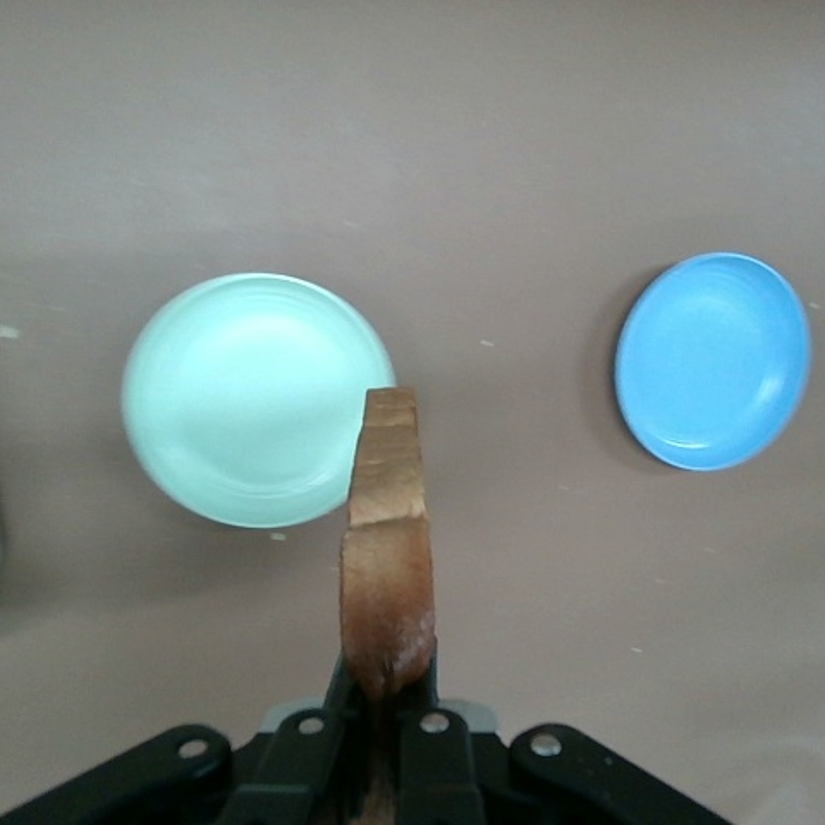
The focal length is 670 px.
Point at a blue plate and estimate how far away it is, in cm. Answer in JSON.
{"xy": [712, 356], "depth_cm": 62.5}
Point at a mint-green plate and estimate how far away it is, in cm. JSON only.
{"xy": [250, 377], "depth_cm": 52.4}
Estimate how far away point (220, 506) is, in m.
0.529
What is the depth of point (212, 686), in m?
0.575
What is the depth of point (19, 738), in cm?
54.2
